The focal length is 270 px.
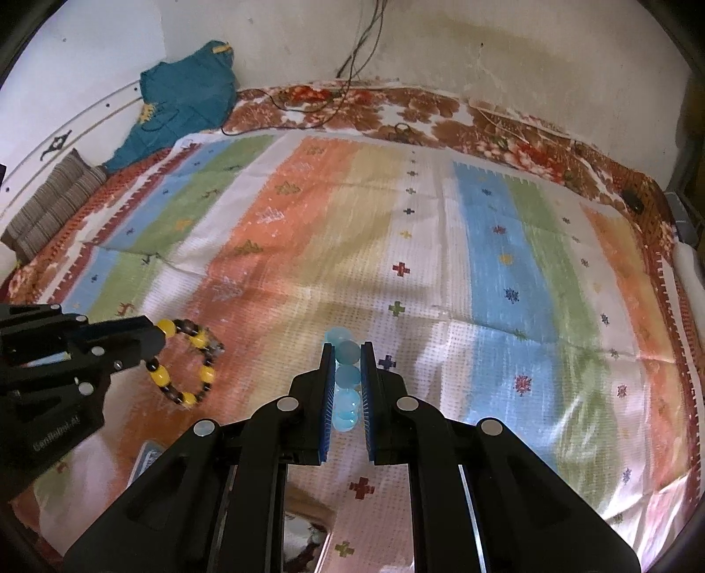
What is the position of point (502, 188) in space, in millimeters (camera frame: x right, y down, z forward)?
(290, -191, 438)

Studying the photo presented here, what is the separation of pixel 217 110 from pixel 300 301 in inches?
28.56

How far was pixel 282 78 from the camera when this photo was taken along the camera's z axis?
71.0 cm

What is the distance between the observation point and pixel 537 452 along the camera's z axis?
0.576 feet

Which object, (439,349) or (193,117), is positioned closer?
(439,349)

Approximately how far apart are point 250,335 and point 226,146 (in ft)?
1.652

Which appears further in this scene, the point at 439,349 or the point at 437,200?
the point at 437,200

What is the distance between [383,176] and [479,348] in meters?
0.315

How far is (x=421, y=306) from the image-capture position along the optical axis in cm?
27.0

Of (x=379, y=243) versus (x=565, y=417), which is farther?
(x=379, y=243)

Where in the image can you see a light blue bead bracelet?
(346, 384)

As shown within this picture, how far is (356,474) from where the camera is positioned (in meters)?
0.178

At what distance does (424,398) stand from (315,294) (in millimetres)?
150

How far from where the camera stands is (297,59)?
646 millimetres

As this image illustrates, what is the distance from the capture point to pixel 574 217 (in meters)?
0.409

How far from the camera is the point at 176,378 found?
215 millimetres

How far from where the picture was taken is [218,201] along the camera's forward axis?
15.00 inches

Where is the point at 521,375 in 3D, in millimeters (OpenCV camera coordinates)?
(169, 87, 222)
